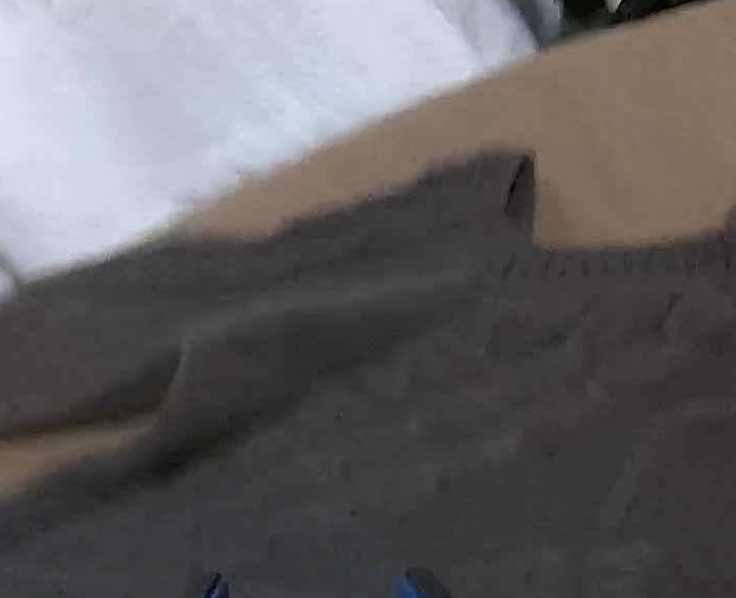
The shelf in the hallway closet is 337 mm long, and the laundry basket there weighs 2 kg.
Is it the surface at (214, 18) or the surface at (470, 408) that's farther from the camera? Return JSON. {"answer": "surface at (214, 18)"}
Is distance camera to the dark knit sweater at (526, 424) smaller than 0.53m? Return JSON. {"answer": true}
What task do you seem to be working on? Spreading or folding a knit garment
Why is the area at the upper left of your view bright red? It isn't red; it's white.
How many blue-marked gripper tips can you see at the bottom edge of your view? There are two blue-marked tips at the bottom edge.
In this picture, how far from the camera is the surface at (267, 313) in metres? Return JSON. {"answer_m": 0.30}
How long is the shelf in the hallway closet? 337 mm
